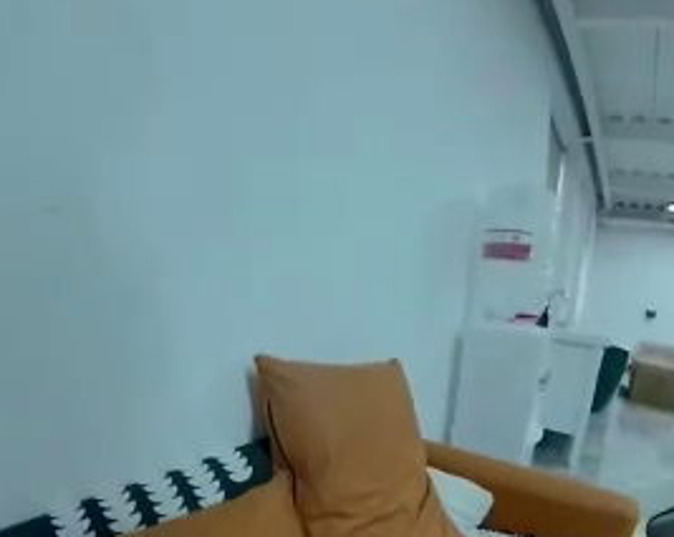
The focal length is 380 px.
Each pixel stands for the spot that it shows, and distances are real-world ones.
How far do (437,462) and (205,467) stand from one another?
1.923 feet

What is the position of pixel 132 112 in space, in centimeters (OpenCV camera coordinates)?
(-27.3, -22.1, 51.2)

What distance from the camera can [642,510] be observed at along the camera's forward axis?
126.9cm

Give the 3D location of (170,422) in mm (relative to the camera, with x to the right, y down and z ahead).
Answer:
(-259, 217, 529)

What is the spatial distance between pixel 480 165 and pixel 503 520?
1.259 m

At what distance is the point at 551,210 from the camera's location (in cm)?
123.5

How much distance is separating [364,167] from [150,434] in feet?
2.292

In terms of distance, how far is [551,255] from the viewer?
1232mm

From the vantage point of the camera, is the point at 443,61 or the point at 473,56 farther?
the point at 473,56

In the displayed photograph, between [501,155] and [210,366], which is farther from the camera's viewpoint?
[501,155]

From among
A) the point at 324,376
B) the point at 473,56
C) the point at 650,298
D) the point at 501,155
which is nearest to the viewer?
the point at 324,376

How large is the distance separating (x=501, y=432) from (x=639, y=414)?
10.120 ft

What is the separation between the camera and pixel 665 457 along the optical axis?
6.142ft

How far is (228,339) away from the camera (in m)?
0.623

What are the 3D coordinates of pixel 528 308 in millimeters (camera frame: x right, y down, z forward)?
(653, 111, 1212)

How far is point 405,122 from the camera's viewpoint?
3.392 feet

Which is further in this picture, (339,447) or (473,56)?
(473,56)

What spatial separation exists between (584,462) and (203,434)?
2.362 metres

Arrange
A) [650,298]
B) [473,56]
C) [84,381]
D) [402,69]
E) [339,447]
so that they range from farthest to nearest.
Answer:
1. [650,298]
2. [473,56]
3. [402,69]
4. [339,447]
5. [84,381]

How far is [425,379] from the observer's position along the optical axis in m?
1.162

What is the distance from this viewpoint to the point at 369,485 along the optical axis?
56.1cm

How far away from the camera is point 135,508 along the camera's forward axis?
1.372 ft

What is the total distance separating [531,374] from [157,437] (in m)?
1.112
